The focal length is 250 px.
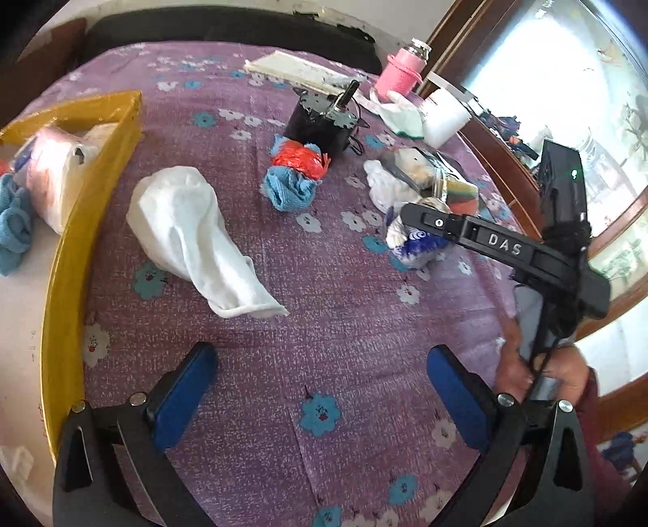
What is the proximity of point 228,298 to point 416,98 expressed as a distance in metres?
0.619

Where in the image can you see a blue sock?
(14, 226)

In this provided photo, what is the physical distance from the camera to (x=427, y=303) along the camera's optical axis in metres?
0.187

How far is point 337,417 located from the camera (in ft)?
0.385

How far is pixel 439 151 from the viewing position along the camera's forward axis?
40.1 centimetres

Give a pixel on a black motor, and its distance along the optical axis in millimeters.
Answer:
(319, 126), 179 millimeters

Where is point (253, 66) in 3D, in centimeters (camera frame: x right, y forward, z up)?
(-12.3, 32.0, 36.9)

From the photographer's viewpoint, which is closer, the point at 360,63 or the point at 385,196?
the point at 385,196

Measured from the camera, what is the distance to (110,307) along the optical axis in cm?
9.5

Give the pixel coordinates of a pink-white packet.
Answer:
(57,170)

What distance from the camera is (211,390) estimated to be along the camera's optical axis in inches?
3.98

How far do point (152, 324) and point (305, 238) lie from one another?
112 mm

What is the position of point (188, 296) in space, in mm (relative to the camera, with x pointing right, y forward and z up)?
(-72, 119, -13)

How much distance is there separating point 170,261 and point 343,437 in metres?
0.127

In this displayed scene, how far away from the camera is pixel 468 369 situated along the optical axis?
0.559 feet

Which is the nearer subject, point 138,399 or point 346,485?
point 138,399

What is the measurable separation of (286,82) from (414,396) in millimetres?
443

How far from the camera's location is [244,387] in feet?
0.356

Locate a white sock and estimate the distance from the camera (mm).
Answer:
[190, 234], 110 mm

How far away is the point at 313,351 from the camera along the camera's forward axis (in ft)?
0.435

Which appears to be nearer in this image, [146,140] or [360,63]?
[146,140]

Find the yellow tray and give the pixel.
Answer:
[69,259]
